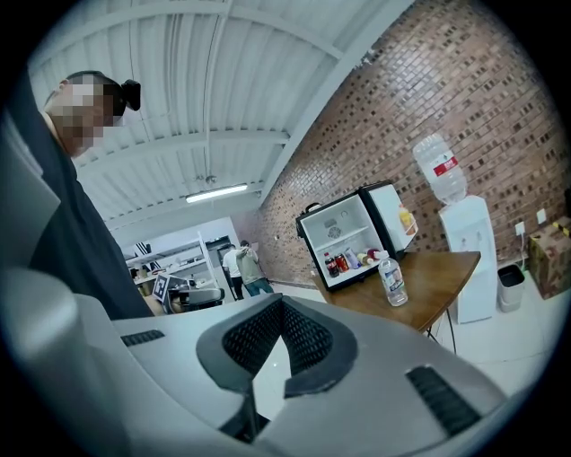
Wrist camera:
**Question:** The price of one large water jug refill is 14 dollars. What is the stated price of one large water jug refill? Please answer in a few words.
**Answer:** 14 dollars

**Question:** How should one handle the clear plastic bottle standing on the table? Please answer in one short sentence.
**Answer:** Grip it gently around its middle and keep it upright so that it is neither crushed nor tipped over.

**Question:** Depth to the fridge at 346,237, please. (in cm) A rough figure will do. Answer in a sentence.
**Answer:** That's 78cm.

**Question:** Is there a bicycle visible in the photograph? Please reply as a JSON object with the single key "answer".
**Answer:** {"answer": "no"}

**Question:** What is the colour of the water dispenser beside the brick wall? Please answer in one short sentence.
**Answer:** The water dispenser is white.

